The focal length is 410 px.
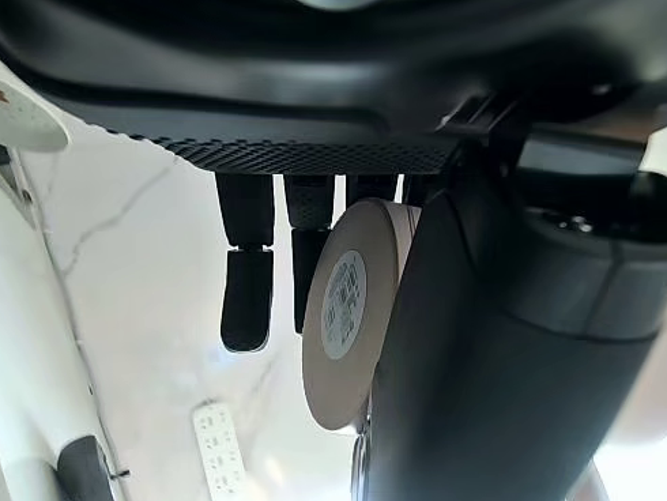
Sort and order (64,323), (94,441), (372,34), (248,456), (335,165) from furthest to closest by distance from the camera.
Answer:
(248,456) → (64,323) → (94,441) → (335,165) → (372,34)

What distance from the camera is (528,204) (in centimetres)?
5.5

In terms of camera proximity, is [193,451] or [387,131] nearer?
[387,131]

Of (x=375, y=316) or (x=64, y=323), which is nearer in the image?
(x=375, y=316)

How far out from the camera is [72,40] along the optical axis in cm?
5.2

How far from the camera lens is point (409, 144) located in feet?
0.27

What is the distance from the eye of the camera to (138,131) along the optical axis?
0.07 meters

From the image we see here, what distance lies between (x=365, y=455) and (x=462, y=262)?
5.7 centimetres

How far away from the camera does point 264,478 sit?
0.81 metres

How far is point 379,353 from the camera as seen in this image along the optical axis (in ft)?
0.32

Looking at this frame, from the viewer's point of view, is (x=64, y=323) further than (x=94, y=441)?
Yes

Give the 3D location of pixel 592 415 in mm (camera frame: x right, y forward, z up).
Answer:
(40, 63, -26)

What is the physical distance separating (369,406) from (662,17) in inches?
3.33

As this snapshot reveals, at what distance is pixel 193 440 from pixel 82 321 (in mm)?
290

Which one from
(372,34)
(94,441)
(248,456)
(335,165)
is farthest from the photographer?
(248,456)

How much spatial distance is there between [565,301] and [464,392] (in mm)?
24

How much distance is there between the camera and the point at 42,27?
0.05m

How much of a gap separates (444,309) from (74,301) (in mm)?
806

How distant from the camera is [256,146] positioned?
8.0 cm

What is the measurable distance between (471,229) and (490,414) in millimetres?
31

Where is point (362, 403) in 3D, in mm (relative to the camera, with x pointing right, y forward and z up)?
(7, 101, -38)

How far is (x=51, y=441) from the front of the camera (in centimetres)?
39.0

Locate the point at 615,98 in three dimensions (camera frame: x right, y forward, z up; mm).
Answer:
(37, 53, 20)
